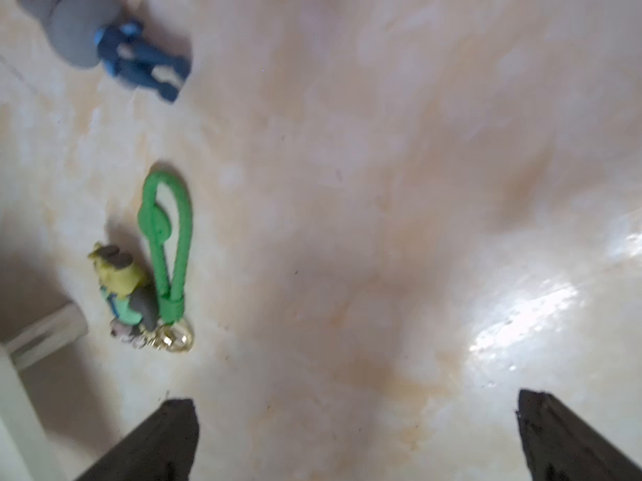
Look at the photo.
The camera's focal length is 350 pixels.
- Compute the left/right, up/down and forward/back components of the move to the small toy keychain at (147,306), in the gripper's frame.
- Left: 125 millimetres, then down: 47 millimetres, then forward: 104 millimetres
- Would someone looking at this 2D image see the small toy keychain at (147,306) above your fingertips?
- Yes
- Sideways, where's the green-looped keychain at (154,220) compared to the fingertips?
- Left: 117 millimetres
